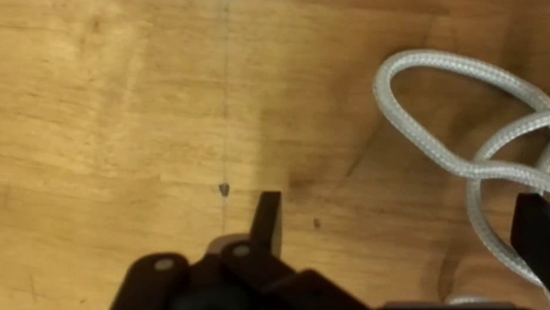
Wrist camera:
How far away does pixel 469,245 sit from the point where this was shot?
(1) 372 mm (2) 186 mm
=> 2
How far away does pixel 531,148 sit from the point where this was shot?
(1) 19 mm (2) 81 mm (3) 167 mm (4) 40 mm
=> 3
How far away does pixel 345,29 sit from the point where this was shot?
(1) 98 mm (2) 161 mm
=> 2
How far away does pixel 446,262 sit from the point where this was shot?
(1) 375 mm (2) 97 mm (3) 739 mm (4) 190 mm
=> 4
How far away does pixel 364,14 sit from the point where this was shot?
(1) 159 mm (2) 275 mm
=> 1
